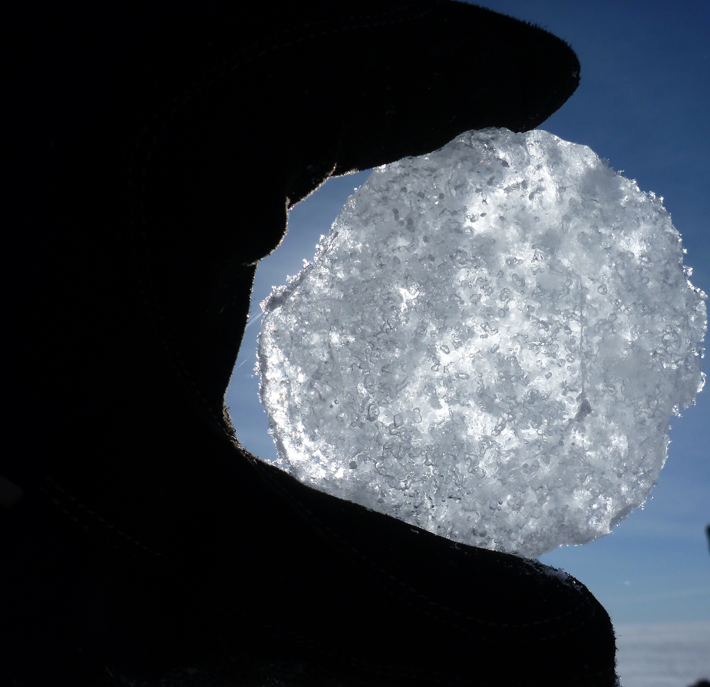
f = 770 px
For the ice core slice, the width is 8 cm.
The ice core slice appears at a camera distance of 14 cm.
